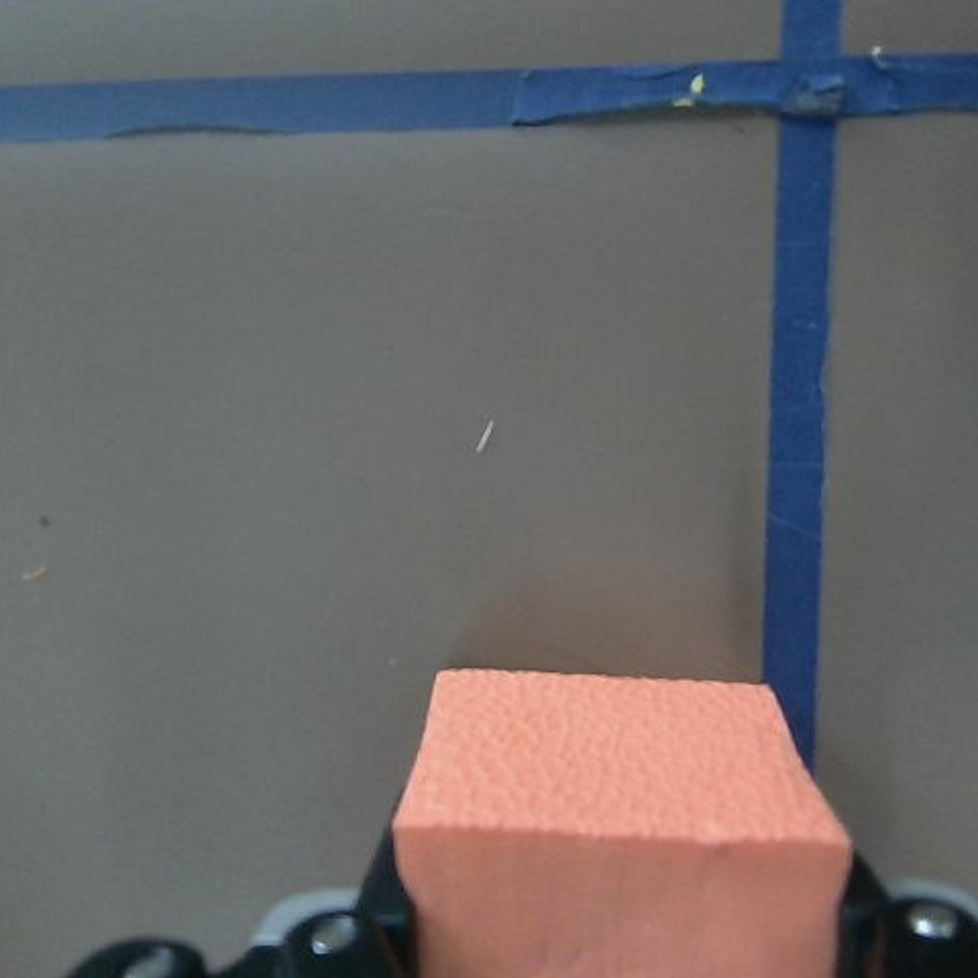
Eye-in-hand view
- in-plane offset from the tool axis to the orange block at <598, 826>: left 0.4 cm / up 2.2 cm
